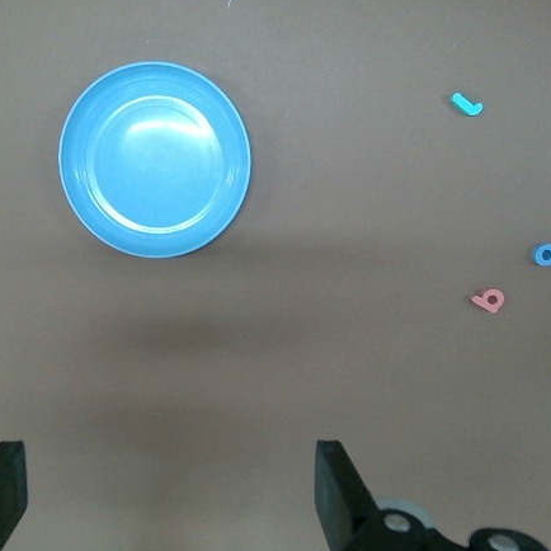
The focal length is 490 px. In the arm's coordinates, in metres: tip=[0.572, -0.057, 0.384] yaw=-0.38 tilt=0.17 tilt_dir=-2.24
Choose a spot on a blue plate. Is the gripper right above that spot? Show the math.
Blue plate: at (156, 160)
Going straight down, the gripper lands at: (210, 236)
Offset right in the image ~ -0.056 m
Offset up in the image ~ 0.079 m
Image right, in the arm's axes = (cos(yaw), sin(yaw)) = (cos(-0.38), sin(-0.38)) = (0.929, -0.371)
Image up, in the arm's axes = (-sin(yaw), cos(yaw)) = (0.371, 0.929)
Move = offset right * image right + offset up * image up = -0.056 * (0.929, -0.371) + 0.079 * (0.371, 0.929) = (-0.023, 0.094) m
Goal = tip + move = (0.572, -0.057) + (-0.023, 0.094) = (0.549, 0.037) m
Length of the move = sqrt((-0.023)**2 + 0.094**2) = 0.097 m
Lined up (within 0.02 m)? 0.097 >= 0.02, so no
